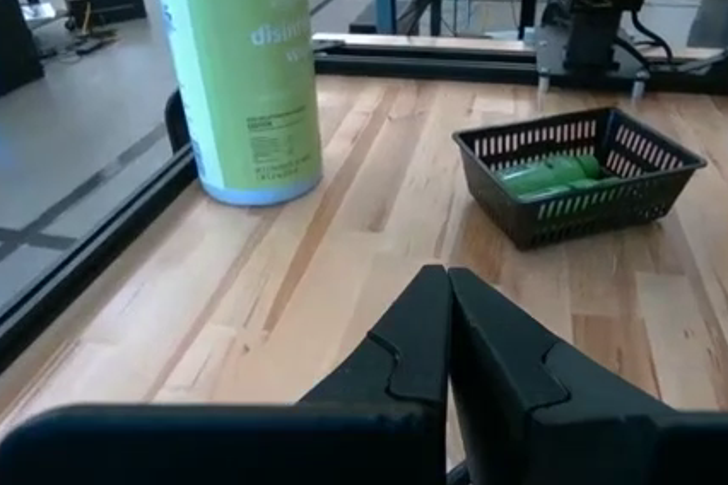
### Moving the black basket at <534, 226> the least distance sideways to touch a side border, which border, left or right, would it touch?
right

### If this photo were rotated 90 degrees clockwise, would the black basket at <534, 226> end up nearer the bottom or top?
bottom

